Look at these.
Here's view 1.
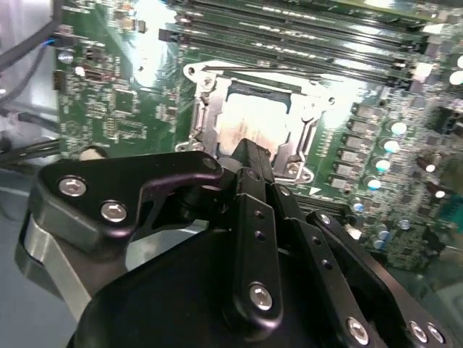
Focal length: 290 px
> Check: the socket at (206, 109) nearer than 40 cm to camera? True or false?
True.
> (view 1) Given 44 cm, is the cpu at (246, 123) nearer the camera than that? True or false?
True.
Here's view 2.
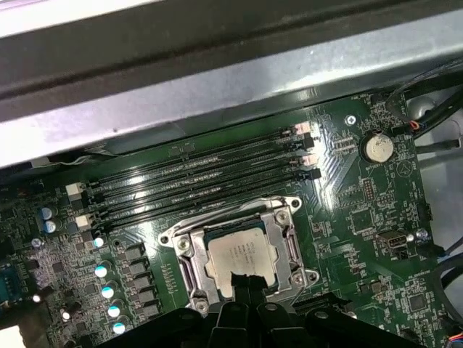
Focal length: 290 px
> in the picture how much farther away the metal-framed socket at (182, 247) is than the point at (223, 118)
2.6 cm.
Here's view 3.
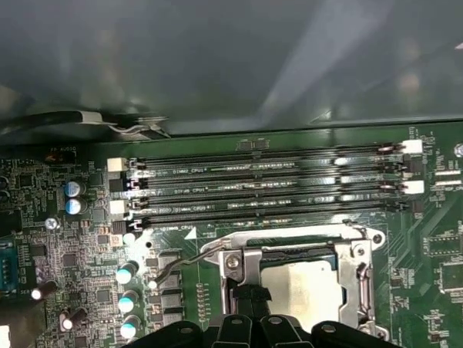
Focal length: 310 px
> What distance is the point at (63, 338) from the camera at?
16.3 cm.
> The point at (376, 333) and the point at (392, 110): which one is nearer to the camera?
The point at (392, 110).
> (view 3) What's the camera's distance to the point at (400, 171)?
16.0 cm.
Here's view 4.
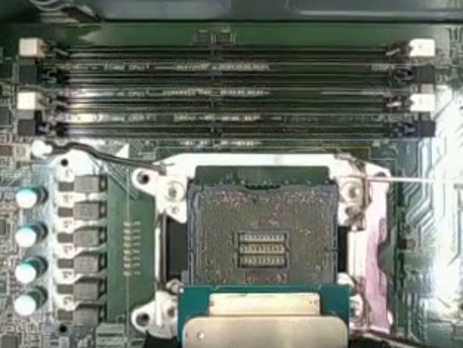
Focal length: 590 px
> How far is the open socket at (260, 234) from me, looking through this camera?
23.4 cm.
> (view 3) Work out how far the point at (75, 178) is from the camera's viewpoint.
16.4 cm.
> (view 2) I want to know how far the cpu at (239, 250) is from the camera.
19.6 cm.
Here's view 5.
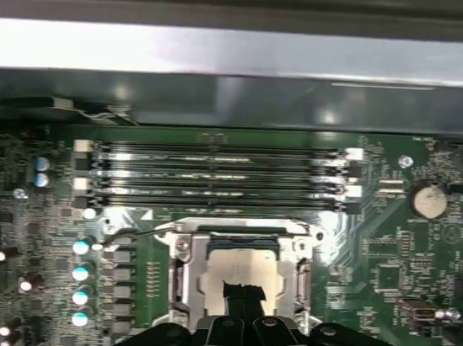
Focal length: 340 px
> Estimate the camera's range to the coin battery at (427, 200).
20.5 cm.
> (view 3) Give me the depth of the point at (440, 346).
17.4 cm.
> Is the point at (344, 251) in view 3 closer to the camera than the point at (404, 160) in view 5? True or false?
True.
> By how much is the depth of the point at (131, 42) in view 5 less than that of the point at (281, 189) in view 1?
8.5 cm.
